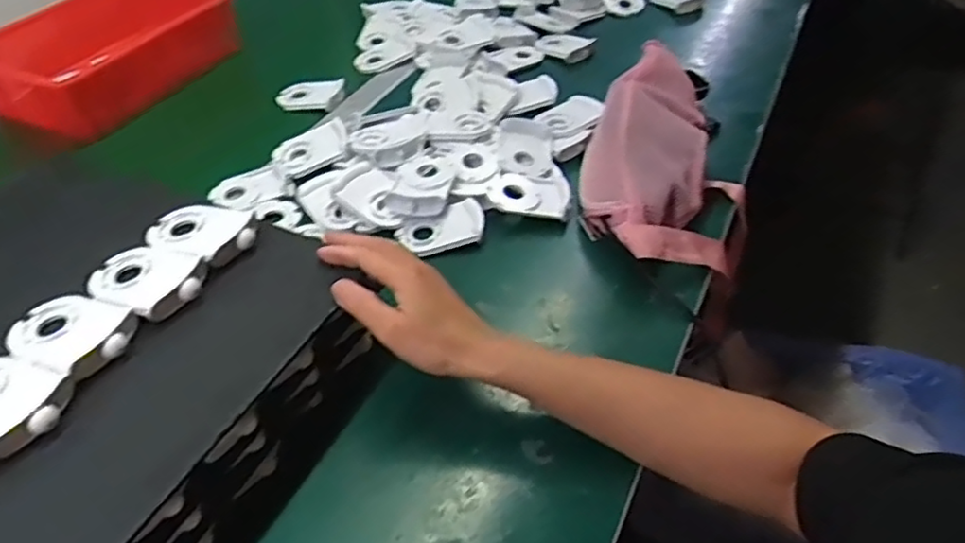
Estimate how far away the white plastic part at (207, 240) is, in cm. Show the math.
Edge pixels: (148, 228), (252, 244)
Real size ≈ 8.3 cm
Size in the image = √((252 - 148)² + (244 - 228)²) = 105 px
Focal length ≈ 680 px
Distance from the camera = focal length · real size / size in the image = 680 · 8.3 / 105 = 53.8 cm
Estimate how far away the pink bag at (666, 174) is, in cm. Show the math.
Edge pixels: (657, 41), (657, 260)
Real size ≈ 22.2 cm
Size in the image = 260 - 41 = 219 px
Distance from the camera = focal length · real size / size in the image = 680 · 22.2 / 219 = 68.9 cm
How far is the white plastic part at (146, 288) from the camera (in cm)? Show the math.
Edge pixels: (87, 284), (202, 284)
Real size ≈ 8.4 cm
Size in the image = 202 - 87 = 115 px
Distance from the camera = focal length · real size / size in the image = 680 · 8.4 / 115 = 49.7 cm
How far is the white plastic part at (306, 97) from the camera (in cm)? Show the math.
Edge pixels: (275, 101), (344, 93)
Real size ≈ 9.1 cm
Size in the image = √((344 - 275)² + (101 - 93)²) = 69 px
Distance from the camera = focal length · real size / size in the image = 680 · 9.1 / 69 = 89.7 cm
